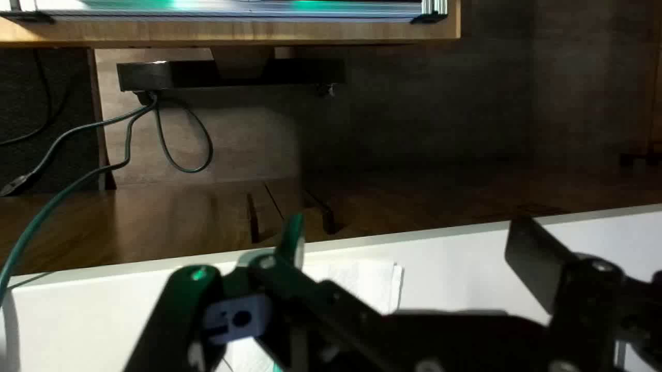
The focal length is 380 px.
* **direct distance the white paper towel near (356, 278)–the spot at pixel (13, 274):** 35 cm
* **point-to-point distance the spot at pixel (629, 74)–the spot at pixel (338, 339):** 201 cm
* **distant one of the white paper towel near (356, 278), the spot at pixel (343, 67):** the spot at pixel (343, 67)
